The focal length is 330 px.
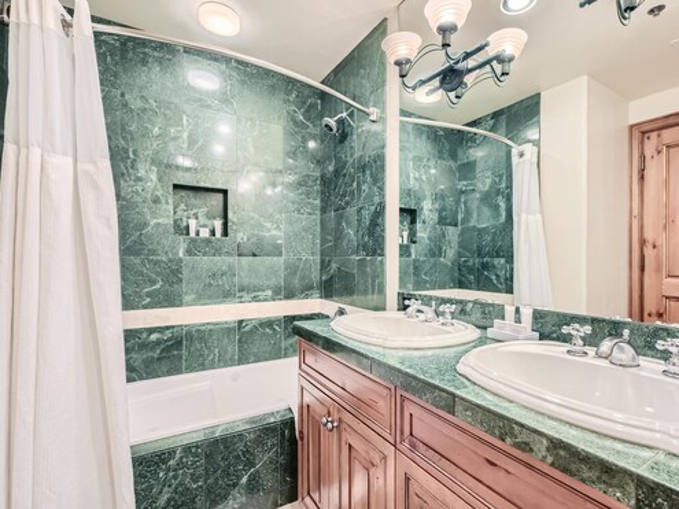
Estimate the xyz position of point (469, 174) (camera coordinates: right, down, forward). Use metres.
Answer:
(0.60, -0.36, 1.46)

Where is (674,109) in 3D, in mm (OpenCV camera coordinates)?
(946, -409, 854)

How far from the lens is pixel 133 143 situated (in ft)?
6.93

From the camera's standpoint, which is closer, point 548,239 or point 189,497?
point 548,239

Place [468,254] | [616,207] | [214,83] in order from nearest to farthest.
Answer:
[616,207] < [468,254] < [214,83]

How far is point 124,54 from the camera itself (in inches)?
82.4

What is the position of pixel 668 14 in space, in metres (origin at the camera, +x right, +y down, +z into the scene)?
(0.92, -0.67, 0.86)

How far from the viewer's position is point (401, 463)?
0.90m

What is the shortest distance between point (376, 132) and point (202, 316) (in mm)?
1588

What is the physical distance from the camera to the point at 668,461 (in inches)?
16.8

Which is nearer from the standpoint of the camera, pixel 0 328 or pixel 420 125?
pixel 0 328

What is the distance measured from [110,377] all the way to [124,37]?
196 cm

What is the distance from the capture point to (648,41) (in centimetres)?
90

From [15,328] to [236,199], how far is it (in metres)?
1.47

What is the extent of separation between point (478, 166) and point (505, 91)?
1.00 ft

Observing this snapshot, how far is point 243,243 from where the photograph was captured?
238cm

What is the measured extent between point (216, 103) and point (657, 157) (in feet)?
7.64

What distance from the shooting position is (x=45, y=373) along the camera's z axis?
104cm

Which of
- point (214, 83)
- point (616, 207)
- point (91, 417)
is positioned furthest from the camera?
point (214, 83)

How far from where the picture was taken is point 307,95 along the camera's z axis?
8.57 ft

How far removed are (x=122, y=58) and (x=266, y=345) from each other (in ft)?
6.36

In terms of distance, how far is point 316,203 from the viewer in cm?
261

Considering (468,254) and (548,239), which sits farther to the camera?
(468,254)
